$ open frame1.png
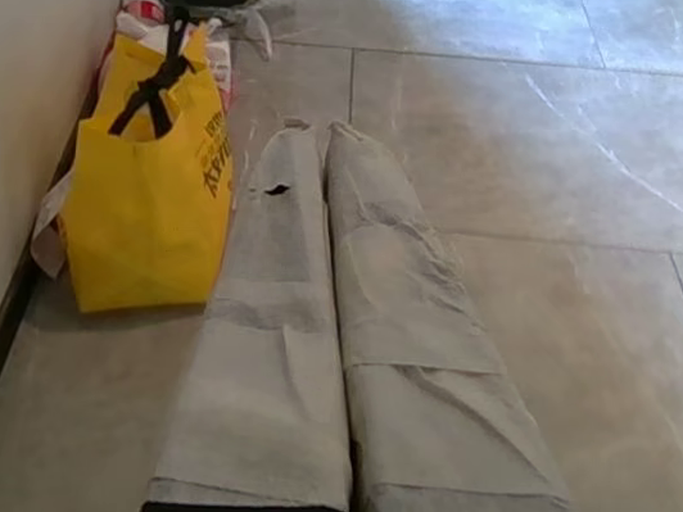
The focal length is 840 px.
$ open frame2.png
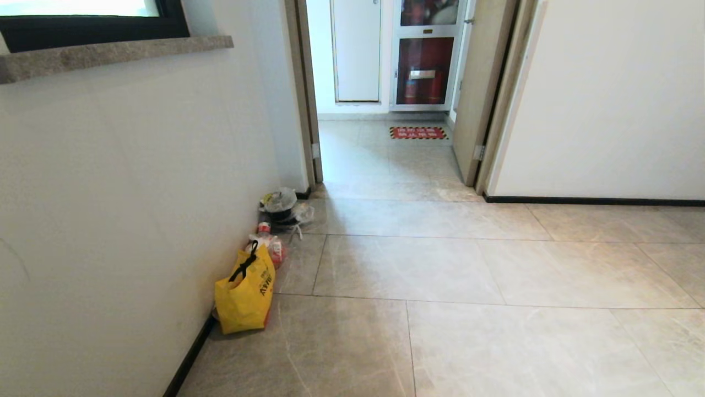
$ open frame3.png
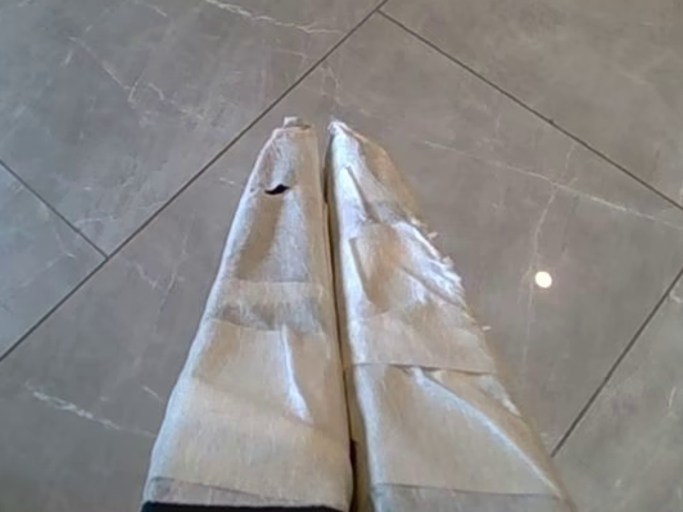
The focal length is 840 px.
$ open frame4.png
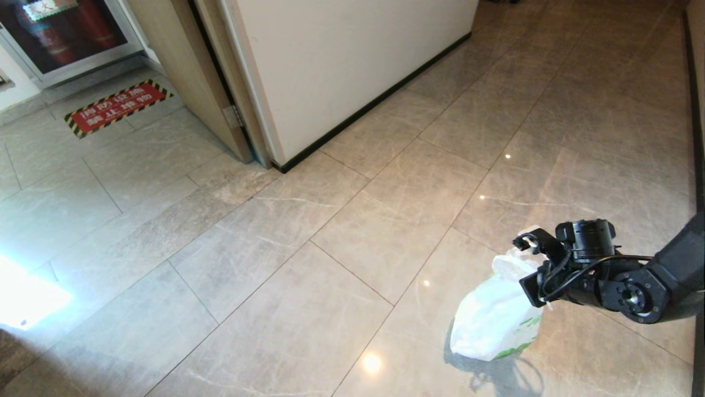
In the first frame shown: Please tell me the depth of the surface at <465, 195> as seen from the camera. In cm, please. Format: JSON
{"value_cm": 113.9}
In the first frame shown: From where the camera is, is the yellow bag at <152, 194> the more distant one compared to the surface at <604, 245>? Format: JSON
{"value": false}
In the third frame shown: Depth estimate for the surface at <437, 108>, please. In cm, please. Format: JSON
{"value_cm": 88.8}
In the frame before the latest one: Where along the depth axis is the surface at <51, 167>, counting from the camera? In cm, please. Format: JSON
{"value_cm": 81.2}
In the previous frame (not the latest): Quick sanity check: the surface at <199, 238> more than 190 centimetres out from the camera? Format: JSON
{"value": false}
